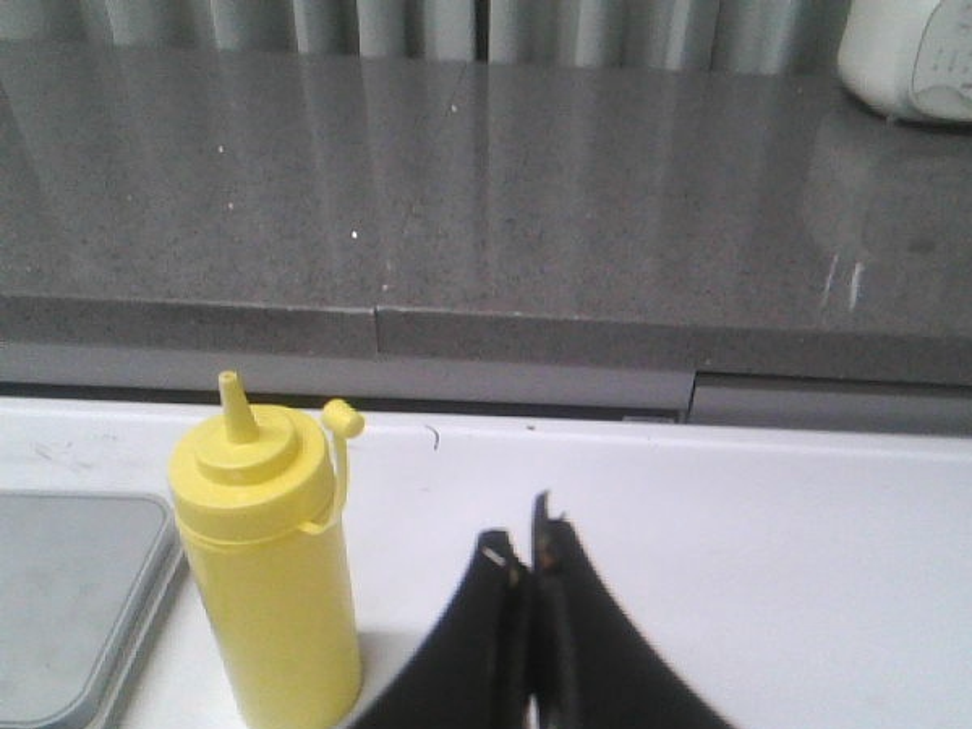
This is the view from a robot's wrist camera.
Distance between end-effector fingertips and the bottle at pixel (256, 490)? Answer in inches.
About 7.9 inches.
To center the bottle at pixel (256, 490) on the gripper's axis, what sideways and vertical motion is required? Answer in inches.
3.8 inches to the left and 2.8 inches down.
